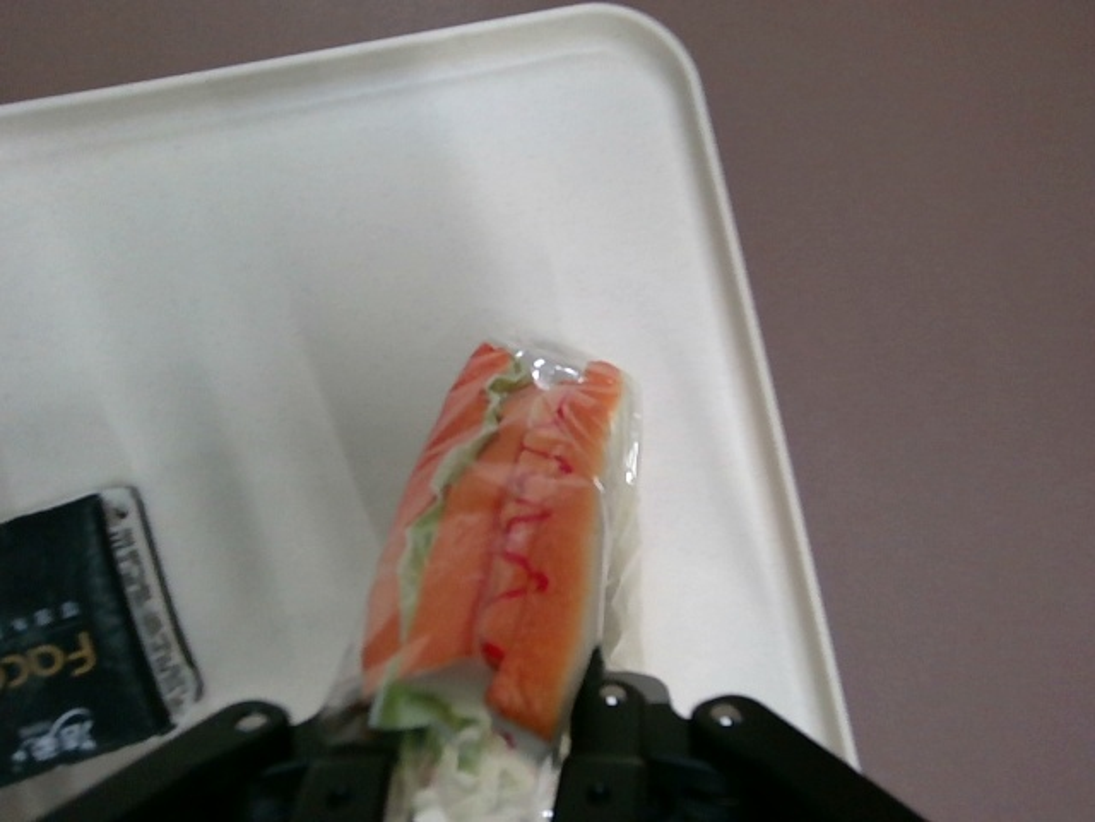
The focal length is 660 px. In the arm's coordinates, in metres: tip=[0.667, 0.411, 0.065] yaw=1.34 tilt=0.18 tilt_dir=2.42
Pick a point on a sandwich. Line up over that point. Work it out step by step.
Sandwich: at (503, 547)
Where the gripper would land: (514, 638)
Offset right in the picture ≈ -0.002 m
Offset up in the picture ≈ 0.029 m
Picture right, in the arm's axes = (cos(yaw), sin(yaw)) = (cos(1.34), sin(1.34)) = (0.229, 0.973)
Picture up, in the arm's axes = (-sin(yaw), cos(yaw)) = (-0.973, 0.229)
Move = offset right × picture right + offset up × picture up = -0.002 × (0.229, 0.973) + 0.029 × (-0.973, 0.229) = (-0.029, 0.005) m
Target = tip + move = (0.667, 0.411) + (-0.029, 0.005) = (0.638, 0.416) m
Length of the move = √((-0.029)² + 0.005²) = 0.029 m
Lined up already (within 0.02 m)? 0.029 ≥ 0.02, so no
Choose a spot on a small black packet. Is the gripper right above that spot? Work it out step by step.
Small black packet: at (77, 658)
Where the gripper would land: (514, 638)
Offset right in the picture ≈ -0.122 m
Offset up in the picture ≈ -0.013 m
Picture right, in the arm's axes = (cos(yaw), sin(yaw)) = (cos(1.34), sin(1.34)) = (0.229, 0.973)
Picture up, in the arm's axes = (-sin(yaw), cos(yaw)) = (-0.973, 0.229)
Move = offset right × picture right + offset up × picture up = -0.122 × (0.229, 0.973) + (-0.013) × (-0.973, 0.229) = (-0.015, -0.122) m
Target = tip + move = (0.667, 0.411) + (-0.015, -0.122) = (0.652, 0.289) m
Length of the move = √((-0.015)² + (-0.122)²) = 0.123 m
Lined up (within 0.02 m)? 0.123 ≥ 0.02, so no
